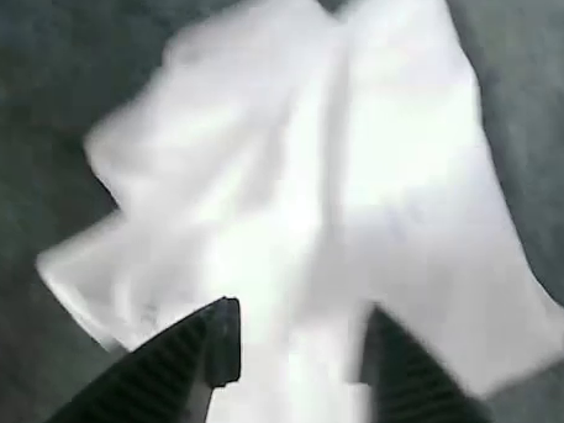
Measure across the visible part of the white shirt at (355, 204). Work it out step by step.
True span ~ 16.7 cm
Edges: (125, 347), (482, 126)
Span in pixels = sqrt((482 - 125)**2 + (347 - 126)**2) = 420 px
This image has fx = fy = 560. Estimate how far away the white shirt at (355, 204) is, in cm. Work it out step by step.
Distance from the camera = focal length * true span / span in pixels = 560 * 16.7 / 420 = 22.3 cm
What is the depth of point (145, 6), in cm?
20.6
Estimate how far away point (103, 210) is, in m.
0.220
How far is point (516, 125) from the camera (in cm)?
21.9
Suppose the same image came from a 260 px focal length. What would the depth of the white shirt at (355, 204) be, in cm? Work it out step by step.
Distance from the camera = focal length * true span / span in pixels = 260 * 16.7 / 420 = 10.3 cm
